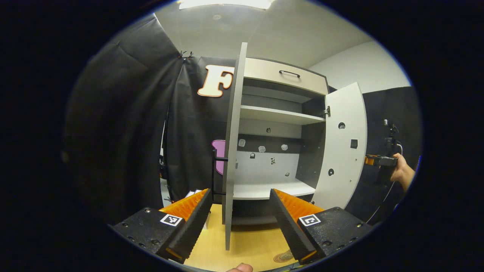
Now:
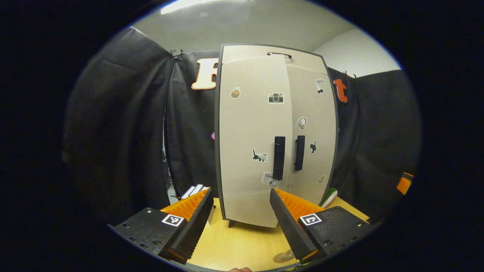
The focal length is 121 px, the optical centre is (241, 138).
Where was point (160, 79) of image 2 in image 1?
[168, 80]
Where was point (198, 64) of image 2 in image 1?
[206, 70]
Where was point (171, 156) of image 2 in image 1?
[169, 160]
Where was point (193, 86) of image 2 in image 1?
[199, 92]
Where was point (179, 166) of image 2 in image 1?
[177, 170]
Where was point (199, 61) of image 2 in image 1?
[207, 67]
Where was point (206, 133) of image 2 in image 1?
[206, 140]
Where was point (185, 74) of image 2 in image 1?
[191, 79]
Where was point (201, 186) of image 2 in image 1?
[199, 190]
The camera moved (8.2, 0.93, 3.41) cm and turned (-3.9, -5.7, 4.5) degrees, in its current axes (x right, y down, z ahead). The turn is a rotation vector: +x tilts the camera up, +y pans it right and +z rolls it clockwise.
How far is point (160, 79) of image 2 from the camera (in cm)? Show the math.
Same point in image 1: (168, 80)
Lens distortion: too large to triangulate
Depth by eye ≈ 58.6 cm
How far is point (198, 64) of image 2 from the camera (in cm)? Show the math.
Same point in image 1: (206, 70)
Lens distortion: too large to triangulate
Depth by eye ≈ 69.4 cm
